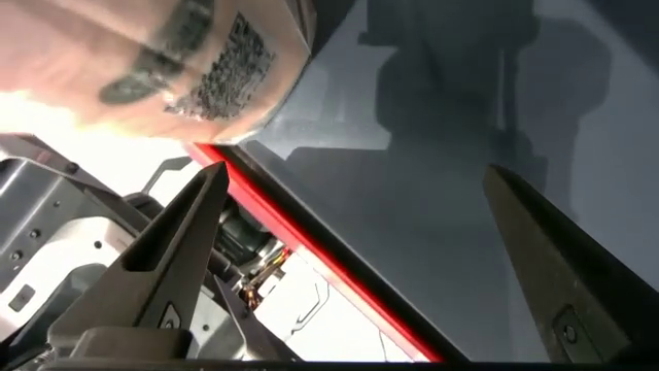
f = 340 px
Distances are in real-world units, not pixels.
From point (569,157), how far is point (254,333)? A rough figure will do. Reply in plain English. That's roughly 28 centimeters.
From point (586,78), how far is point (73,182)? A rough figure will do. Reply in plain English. That's roughly 37 centimeters.
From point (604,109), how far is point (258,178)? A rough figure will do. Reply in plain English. That's roughly 15 centimeters.
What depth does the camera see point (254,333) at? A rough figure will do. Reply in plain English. Close to 31 centimeters.
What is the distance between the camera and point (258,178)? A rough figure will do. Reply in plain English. Around 15 centimeters.
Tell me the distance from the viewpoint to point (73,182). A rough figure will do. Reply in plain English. 30 centimeters, roughly.
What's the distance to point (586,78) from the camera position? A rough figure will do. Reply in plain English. It's 13 centimeters away.
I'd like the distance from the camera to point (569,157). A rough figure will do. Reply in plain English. Looks like 14 centimeters.
